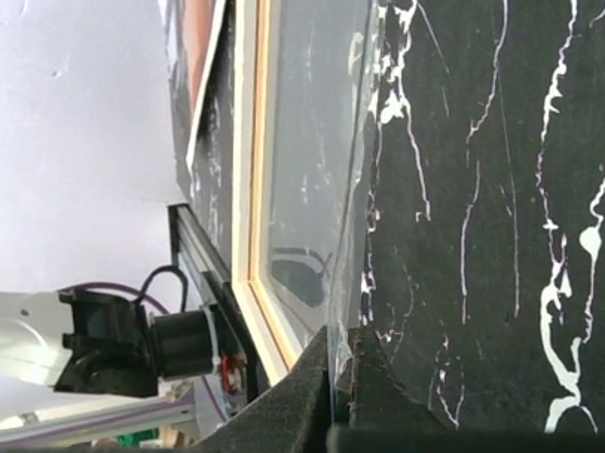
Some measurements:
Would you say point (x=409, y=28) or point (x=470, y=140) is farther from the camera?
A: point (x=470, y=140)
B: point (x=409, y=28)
B: point (x=409, y=28)

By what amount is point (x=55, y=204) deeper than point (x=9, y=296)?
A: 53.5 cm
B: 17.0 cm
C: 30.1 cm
C: 30.1 cm

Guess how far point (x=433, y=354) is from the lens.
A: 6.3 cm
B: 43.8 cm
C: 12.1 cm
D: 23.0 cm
D: 23.0 cm

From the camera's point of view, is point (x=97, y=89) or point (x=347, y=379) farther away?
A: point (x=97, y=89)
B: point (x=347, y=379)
A: point (x=97, y=89)

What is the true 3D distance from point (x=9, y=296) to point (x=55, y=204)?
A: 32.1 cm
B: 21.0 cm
A: 32.1 cm

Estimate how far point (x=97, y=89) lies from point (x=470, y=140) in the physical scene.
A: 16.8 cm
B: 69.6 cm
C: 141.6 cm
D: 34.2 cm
B: 69.6 cm

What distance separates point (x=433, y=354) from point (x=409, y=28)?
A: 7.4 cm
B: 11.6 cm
B: 11.6 cm

